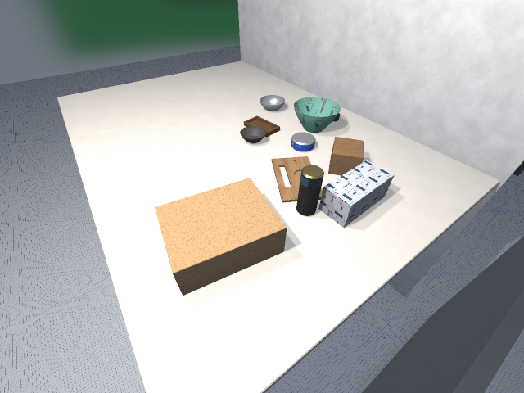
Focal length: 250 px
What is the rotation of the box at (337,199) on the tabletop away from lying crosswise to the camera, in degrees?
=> 39
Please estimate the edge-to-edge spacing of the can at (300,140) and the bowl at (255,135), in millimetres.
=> 93
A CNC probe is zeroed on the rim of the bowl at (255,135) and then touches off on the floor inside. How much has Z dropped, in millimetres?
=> 29
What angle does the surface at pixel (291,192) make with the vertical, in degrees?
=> 90
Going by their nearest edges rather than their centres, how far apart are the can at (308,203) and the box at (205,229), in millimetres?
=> 95
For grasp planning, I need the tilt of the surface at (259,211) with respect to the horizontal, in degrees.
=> 0
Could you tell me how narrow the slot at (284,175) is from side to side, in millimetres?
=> 20
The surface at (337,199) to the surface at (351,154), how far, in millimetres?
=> 203
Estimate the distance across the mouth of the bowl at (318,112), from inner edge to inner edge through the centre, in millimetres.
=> 173
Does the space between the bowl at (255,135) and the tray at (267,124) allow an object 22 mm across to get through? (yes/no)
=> No
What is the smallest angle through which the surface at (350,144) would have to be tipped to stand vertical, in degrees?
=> 90
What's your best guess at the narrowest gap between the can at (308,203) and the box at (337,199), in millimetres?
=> 8
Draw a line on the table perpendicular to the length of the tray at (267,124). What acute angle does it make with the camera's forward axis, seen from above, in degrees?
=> 46
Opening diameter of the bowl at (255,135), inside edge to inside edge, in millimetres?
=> 93
